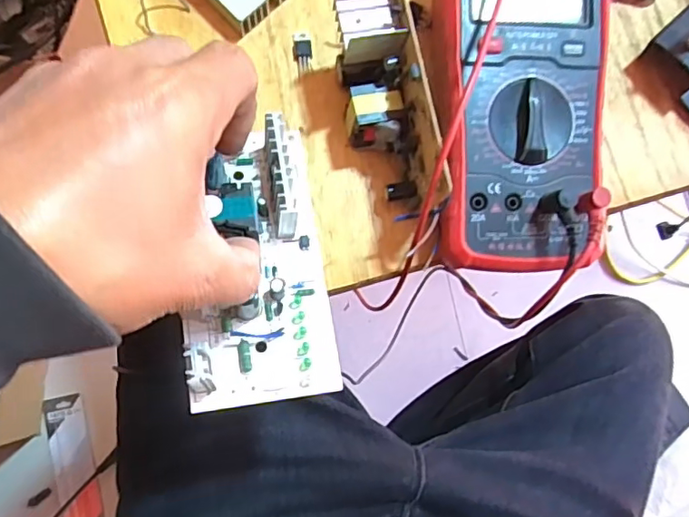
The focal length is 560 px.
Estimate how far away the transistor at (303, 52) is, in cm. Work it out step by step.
Edge pixels: (301, 33), (301, 75)
True size ~ 2.5 cm
Apparent size = 75 - 33 = 42 px
Distance from the camera = focal length * true size / apparent size = 560 * 2.5 / 42 = 33.3 cm
